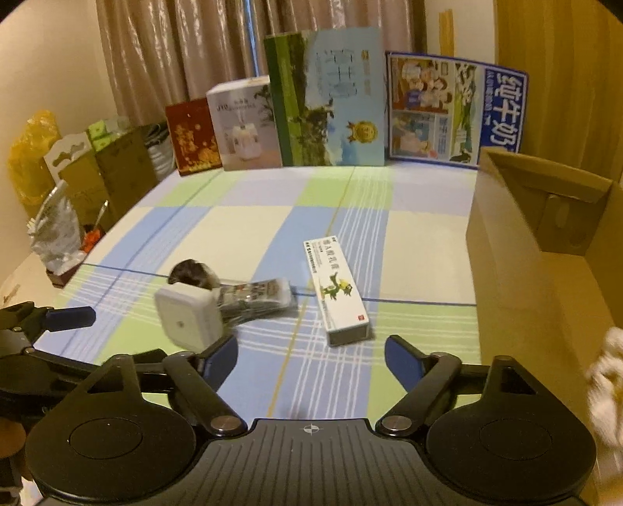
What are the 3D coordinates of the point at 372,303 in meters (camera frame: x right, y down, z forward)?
(0.063, 0.035, 0.291)

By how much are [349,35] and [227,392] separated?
0.525 meters

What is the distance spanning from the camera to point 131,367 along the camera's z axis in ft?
0.234

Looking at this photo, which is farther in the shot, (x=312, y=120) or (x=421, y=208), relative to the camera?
(x=312, y=120)

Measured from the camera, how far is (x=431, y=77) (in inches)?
16.16

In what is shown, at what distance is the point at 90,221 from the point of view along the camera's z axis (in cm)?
96.8

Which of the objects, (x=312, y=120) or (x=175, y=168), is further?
(x=175, y=168)

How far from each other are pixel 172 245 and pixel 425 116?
1.630 feet

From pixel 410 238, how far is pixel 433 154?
26.7 cm

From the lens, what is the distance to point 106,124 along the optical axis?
1006mm

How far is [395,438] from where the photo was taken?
5.3 centimetres

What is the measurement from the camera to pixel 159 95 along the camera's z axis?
4.328 ft

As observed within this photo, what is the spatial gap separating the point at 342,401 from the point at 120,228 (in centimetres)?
50.4

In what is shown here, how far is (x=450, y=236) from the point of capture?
355 mm

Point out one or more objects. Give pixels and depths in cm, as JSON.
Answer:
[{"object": "white square night light", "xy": [189, 320], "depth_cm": 24.1}, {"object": "long white medicine box", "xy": [338, 291], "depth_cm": 27.1}, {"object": "dark scrunchie", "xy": [193, 273], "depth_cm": 30.5}, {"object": "dark wrapped packet", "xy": [255, 302], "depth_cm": 28.2}, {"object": "open cardboard box", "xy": [545, 249], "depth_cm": 30.4}]

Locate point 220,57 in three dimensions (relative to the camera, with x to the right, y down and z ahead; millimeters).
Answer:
(-463, -1085, 1156)

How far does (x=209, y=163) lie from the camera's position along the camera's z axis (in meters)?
0.590
